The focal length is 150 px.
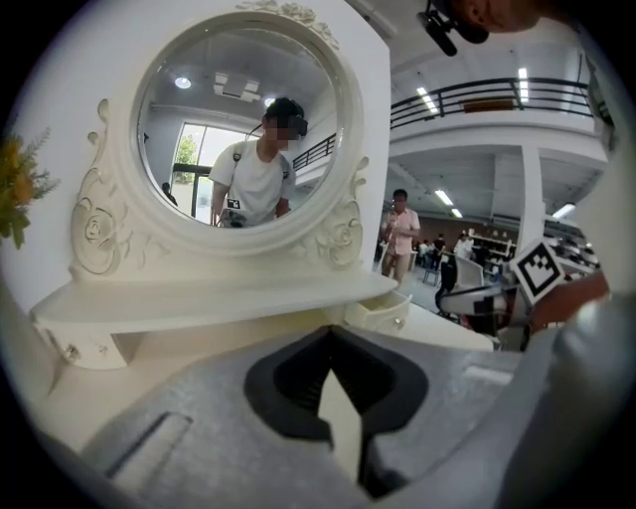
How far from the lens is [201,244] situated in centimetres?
21.0

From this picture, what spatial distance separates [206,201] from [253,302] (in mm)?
198

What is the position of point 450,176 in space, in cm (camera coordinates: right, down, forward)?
(281.3, -168.8, 254.0)

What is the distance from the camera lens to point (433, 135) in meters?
1.574

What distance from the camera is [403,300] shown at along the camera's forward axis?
1.083 feet

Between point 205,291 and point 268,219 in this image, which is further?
point 268,219

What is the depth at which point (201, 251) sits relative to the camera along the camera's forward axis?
213mm

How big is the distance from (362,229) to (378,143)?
1.017 ft

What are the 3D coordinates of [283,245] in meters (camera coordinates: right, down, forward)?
(-0.079, -0.014, 0.291)

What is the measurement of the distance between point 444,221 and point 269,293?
6030mm

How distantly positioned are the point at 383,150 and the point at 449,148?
2.161m

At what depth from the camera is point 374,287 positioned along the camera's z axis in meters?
0.326

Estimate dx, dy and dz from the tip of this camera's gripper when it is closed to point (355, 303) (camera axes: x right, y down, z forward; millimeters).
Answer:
(55, 50, 181)

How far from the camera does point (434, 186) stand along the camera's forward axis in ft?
10.663

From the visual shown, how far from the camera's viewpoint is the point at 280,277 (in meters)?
0.312

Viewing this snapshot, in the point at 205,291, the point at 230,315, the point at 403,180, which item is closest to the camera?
the point at 230,315

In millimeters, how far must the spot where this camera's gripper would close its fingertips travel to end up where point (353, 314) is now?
200

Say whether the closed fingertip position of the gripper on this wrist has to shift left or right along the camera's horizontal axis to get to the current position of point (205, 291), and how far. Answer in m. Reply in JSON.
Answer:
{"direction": "left", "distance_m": 0.210}

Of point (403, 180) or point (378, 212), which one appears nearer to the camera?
point (378, 212)

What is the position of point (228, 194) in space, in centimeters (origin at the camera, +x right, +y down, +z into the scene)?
(-17.9, -10.8, 24.3)

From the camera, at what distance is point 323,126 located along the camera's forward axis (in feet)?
0.997

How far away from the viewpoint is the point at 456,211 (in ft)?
13.231

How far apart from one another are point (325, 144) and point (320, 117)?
0.074 metres

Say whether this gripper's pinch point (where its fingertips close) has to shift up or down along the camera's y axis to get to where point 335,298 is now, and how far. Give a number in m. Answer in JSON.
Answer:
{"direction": "down", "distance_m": 0.028}

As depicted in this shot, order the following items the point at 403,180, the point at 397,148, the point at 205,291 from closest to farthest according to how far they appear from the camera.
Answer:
the point at 205,291 → the point at 397,148 → the point at 403,180

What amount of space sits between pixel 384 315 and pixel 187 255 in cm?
37.6

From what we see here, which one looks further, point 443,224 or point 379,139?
point 443,224
